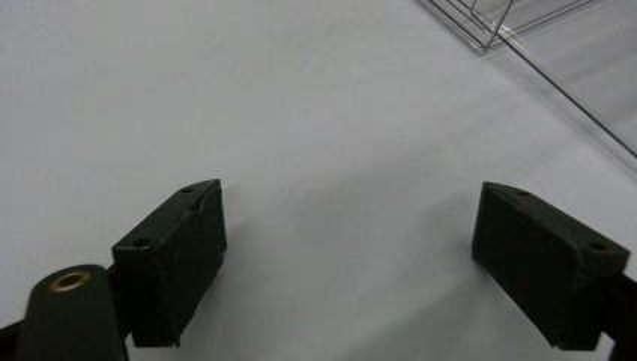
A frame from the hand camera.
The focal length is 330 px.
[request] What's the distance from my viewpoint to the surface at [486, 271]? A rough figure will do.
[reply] The camera is 0.10 metres from the surface at [486, 271].
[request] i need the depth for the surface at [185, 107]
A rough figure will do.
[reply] The surface at [185, 107] sits about 0.13 metres away.
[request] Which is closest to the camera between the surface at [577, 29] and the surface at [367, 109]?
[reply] Pretty sure it's the surface at [367, 109].
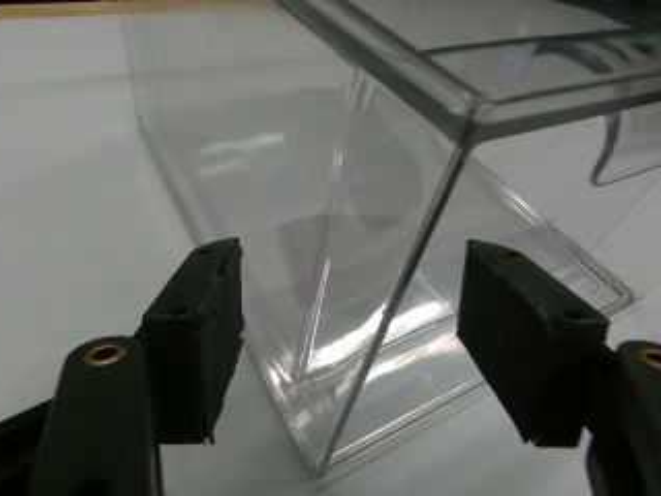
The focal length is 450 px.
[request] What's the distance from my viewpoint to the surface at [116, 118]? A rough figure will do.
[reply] The camera is 0.22 metres from the surface at [116, 118].
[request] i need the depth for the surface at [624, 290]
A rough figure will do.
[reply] The surface at [624, 290] sits about 0.20 metres away.
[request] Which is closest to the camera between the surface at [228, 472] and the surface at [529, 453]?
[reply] Pretty sure it's the surface at [228, 472].
